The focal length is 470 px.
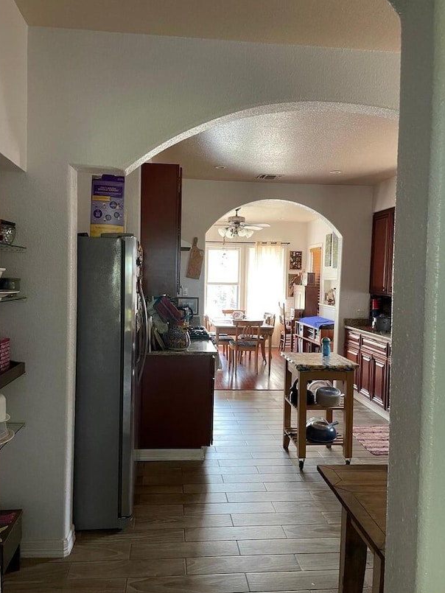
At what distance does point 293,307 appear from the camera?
9553 mm

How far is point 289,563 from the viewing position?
245cm

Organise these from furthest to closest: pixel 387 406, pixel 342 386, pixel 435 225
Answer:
pixel 342 386 > pixel 387 406 > pixel 435 225

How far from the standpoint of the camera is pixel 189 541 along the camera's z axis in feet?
8.62

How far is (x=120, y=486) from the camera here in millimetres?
2666

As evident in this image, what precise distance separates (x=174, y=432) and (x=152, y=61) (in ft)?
8.61

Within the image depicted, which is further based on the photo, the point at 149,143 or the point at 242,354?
the point at 242,354

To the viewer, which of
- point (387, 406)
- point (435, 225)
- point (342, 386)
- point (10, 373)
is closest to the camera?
point (435, 225)

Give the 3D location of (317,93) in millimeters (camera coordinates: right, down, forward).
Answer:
(488, -1049, 2466)

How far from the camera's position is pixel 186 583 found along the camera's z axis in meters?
2.27

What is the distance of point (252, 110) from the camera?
97.1 inches

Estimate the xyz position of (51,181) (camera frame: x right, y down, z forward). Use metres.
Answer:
(-0.84, -0.57, 2.35)

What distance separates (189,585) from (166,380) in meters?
1.62

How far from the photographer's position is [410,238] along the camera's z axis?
107 centimetres

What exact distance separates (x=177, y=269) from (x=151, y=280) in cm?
26

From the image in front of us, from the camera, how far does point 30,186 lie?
2.34 m

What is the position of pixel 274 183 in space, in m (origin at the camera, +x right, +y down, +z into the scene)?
(0.65, -1.43, 5.99)

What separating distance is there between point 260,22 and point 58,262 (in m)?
1.49

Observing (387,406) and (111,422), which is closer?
(111,422)

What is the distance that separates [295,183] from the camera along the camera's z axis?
19.8 ft

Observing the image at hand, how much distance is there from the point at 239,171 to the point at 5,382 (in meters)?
3.98

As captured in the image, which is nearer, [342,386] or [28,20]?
[28,20]

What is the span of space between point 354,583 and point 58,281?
1.88 m
